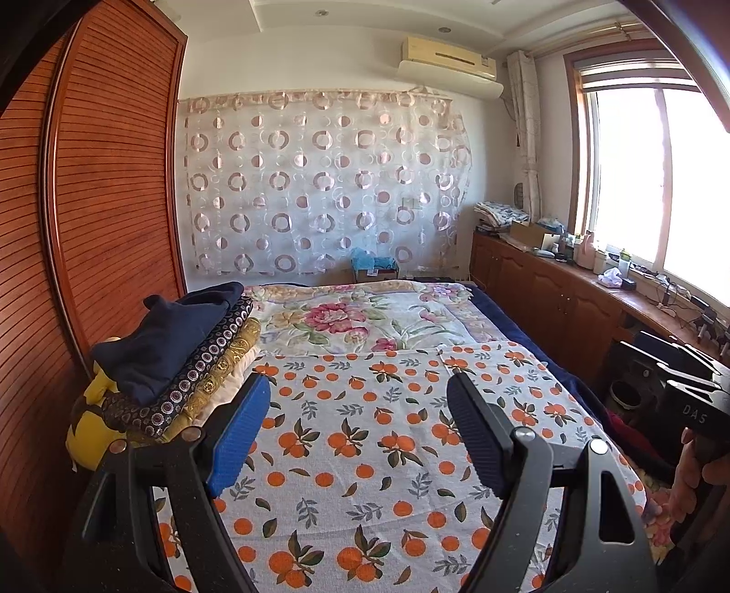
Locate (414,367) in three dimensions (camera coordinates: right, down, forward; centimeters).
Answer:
(9.9, 10.6, 47.7)

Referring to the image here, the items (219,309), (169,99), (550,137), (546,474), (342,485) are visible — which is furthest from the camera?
(550,137)

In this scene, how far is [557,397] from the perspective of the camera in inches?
15.16

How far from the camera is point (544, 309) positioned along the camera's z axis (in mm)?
1454

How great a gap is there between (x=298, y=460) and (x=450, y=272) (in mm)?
2212

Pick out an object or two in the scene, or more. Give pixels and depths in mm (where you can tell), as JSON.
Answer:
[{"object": "orange-print cloth", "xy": [365, 433], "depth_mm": 347}, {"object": "patterned curtain", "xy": [319, 182], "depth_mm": 1915}, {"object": "wooden wardrobe", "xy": [91, 205]}, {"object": "floral bedspread", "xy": [373, 314], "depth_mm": 1236}]

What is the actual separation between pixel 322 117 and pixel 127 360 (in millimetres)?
2037

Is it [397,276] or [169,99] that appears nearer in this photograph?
[169,99]

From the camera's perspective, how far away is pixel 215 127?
1.600 m

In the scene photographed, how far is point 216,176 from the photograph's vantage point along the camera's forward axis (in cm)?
176.7

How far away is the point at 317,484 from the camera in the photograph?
0.274 metres

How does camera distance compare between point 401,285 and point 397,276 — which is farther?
point 397,276

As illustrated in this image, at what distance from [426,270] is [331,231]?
2.723 ft

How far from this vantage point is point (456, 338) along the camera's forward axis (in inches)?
41.47

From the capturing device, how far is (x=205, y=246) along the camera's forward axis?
198.6cm

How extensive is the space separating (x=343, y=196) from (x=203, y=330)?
1.837 metres

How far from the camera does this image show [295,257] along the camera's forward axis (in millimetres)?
2122

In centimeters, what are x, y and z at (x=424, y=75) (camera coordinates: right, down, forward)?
(49.4, -170.1, 150.6)
